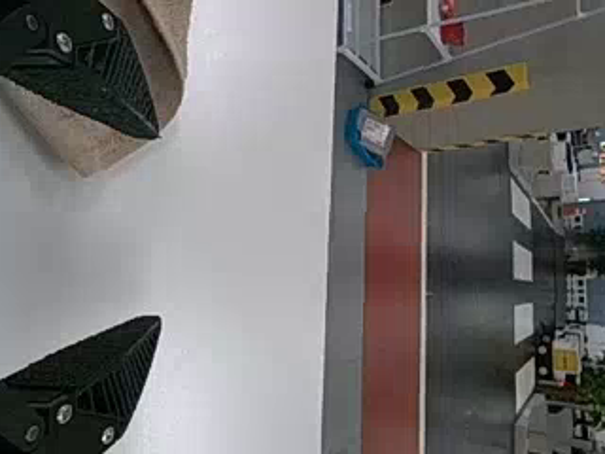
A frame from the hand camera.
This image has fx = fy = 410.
Operator: In this image, which is closer: pixel <373, 337> or the towel @ <99, 142>?
Robot: the towel @ <99, 142>
Operator: Give me the direct distance from pixel <256, 118> to the towel @ <99, 142>.
Robot: 14 cm
Operator: Depth of pixel <363, 104> from the viewer?
Robot: 210 cm
Operator: Depth of pixel <284, 156> from the viewer?
Robot: 37 cm
Operator: Estimate the camera's range to pixel <256, 118>.
Robot: 35 cm
Operator: Pixel <488, 286> and pixel <553, 157>: which is further from the camera?
Robot: pixel <553, 157>
Operator: Estimate the camera's range to pixel <503, 116>.
Robot: 218 cm
Operator: distance pixel <373, 337> and pixel <553, 157>
Robot: 604 cm
